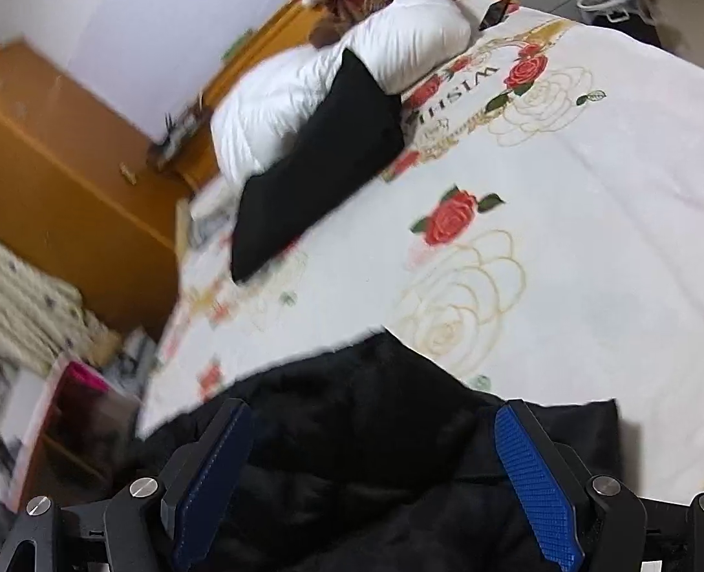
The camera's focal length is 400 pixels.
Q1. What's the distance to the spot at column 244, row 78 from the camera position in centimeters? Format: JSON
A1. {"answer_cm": 122.7}

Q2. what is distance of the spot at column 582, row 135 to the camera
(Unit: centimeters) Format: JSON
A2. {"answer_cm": 40.6}

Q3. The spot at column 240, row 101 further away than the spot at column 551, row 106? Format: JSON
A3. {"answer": true}

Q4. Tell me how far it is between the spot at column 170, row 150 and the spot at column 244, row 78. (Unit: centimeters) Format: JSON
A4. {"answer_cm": 55.3}

